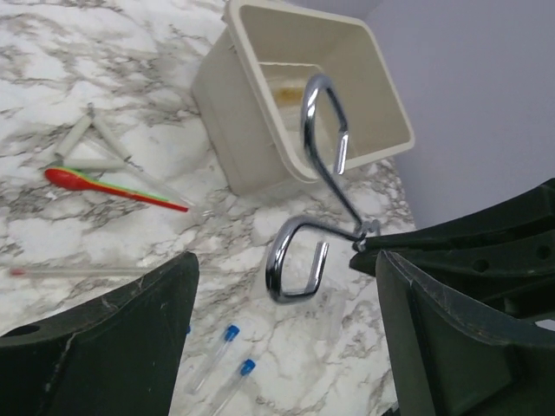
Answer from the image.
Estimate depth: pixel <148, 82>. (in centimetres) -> Roughly 47.6 centimetres from the viewpoint.
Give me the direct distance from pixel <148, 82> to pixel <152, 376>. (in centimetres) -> That's roughly 44.0 centimetres.
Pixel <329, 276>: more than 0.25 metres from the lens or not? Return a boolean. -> true
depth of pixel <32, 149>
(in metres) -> 0.375 metres.
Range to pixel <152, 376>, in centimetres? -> The depth is 10.4 centimetres.
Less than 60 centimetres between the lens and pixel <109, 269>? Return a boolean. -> true
